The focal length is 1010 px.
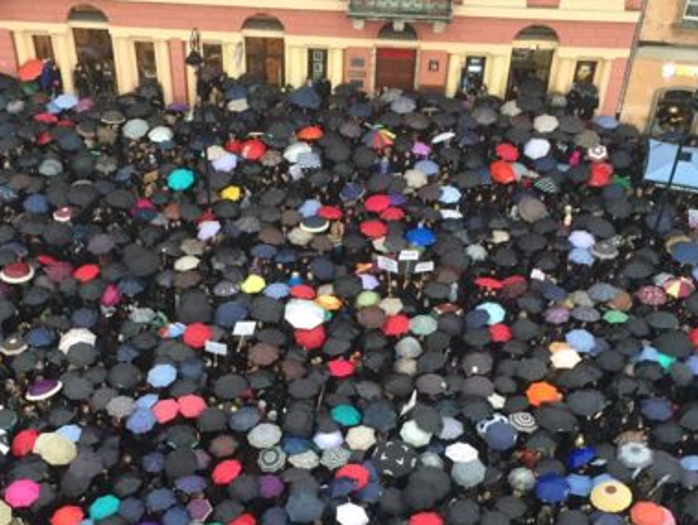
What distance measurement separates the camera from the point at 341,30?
36.2 m

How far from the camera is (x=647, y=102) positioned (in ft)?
120

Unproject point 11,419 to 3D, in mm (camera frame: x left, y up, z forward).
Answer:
(8382, -3875, 24242)

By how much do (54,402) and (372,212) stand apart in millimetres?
11493

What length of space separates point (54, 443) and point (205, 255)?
333 inches

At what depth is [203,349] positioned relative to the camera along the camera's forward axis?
86.9 ft

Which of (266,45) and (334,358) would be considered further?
(266,45)

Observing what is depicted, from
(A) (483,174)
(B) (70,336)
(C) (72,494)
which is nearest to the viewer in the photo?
(C) (72,494)

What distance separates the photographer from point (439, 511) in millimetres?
22905

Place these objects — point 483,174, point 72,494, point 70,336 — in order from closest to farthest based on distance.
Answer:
point 72,494
point 70,336
point 483,174

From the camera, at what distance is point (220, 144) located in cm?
3421

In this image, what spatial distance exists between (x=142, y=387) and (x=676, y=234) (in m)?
16.8

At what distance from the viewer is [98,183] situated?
104 ft

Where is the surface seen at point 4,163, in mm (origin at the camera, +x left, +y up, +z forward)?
(11769, 3397, 34034)

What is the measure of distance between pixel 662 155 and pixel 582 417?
11.6 meters

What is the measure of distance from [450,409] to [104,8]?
2025 centimetres

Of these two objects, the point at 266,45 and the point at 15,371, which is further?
the point at 266,45

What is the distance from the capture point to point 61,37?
36.7 metres

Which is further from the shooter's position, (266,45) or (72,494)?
(266,45)

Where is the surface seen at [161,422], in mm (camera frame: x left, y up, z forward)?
(4656, -3965, 24421)

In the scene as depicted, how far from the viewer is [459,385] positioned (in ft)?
84.1

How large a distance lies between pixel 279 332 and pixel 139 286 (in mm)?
4487

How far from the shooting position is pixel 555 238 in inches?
1209
